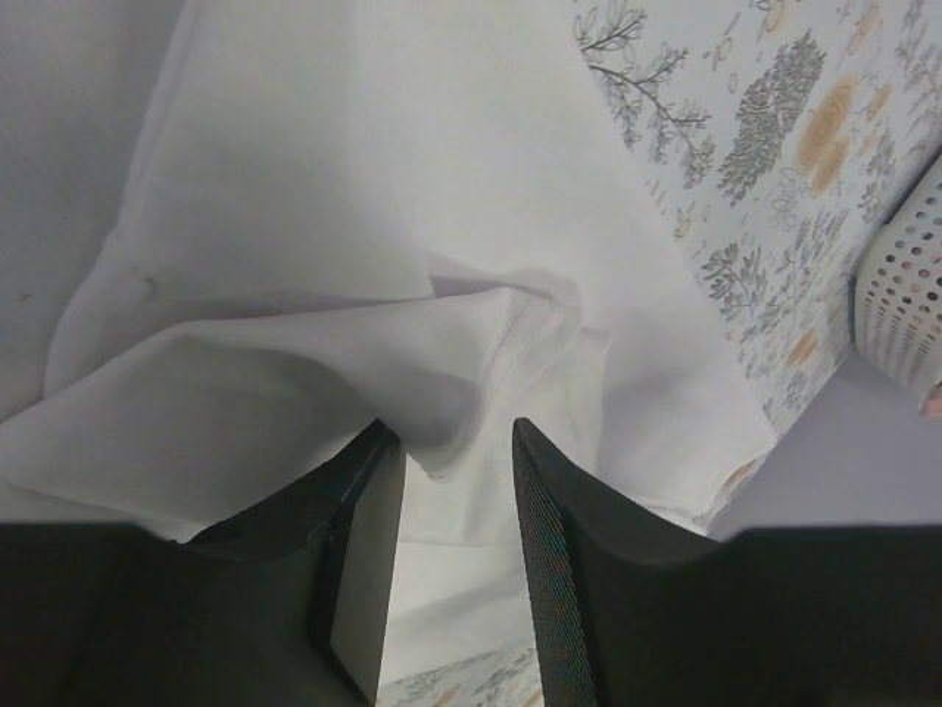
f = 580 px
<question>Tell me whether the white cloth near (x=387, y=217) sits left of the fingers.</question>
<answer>yes</answer>
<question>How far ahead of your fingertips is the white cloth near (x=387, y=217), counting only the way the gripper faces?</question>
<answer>~0.016 m</answer>
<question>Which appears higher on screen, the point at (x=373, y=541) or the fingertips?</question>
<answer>the fingertips</answer>
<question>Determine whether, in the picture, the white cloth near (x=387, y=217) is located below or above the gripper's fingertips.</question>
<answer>above</answer>
